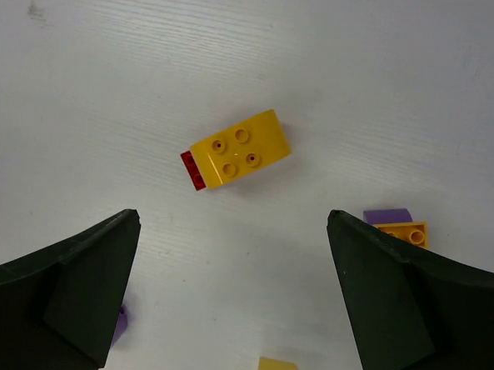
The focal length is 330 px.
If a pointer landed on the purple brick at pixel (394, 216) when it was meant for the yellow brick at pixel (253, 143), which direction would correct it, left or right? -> left
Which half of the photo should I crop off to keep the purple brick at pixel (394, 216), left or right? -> left
